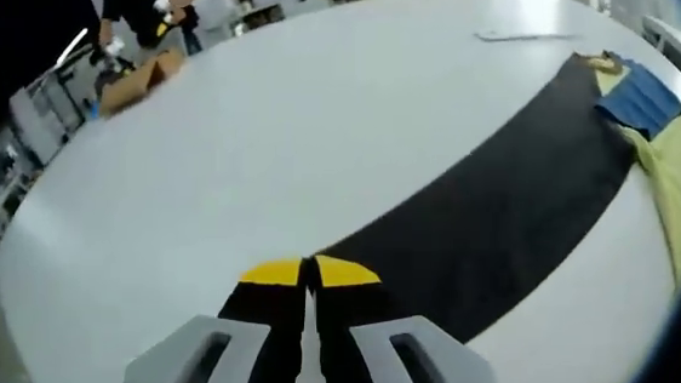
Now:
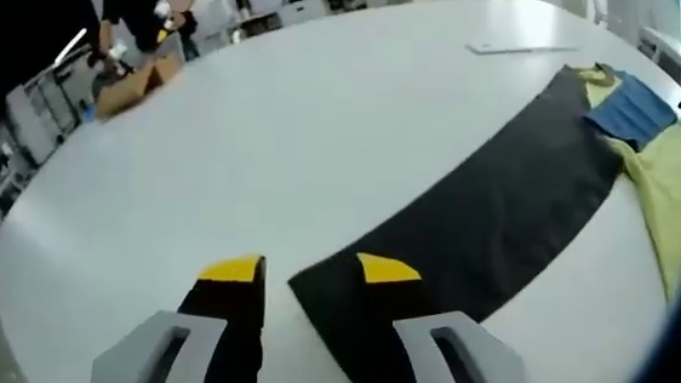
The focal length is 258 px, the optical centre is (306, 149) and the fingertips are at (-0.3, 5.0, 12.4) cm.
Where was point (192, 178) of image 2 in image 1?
[195, 174]
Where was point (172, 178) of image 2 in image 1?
[175, 174]
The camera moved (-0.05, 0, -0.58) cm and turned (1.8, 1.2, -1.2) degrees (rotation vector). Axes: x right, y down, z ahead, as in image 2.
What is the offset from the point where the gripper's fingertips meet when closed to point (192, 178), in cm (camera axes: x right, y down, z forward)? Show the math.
Same point in image 1: (195, 174)
Lens distortion: small
With the camera's turn undone = (195, 174) rotated by (-1.8, -1.2, 1.2) degrees = (188, 180)
Parallax in x = 188 - 192 = -4 px, too small to triangulate
Depth ~ 29.5 cm
Right of the camera ~ -14.2 cm
Down from the camera ~ 3.7 cm
From the fingertips = (right, down, depth) - fingertips = (-14.2, 3.7, 29.5) - (-0.3, 5.0, 12.4) = (-13.9, -1.3, 17.1) cm
Between the fingers? no
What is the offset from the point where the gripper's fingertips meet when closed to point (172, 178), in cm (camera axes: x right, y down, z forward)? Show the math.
Same point in image 1: (175, 174)
Lens distortion: too large to triangulate
Depth ~ 31.1 cm
Right of the camera ~ -18.0 cm
Down from the camera ~ 4.0 cm
From the fingertips = (right, down, depth) - fingertips = (-18.0, 4.0, 31.1) - (-0.3, 5.0, 12.4) = (-17.7, -1.0, 18.7) cm
Between the fingers? no
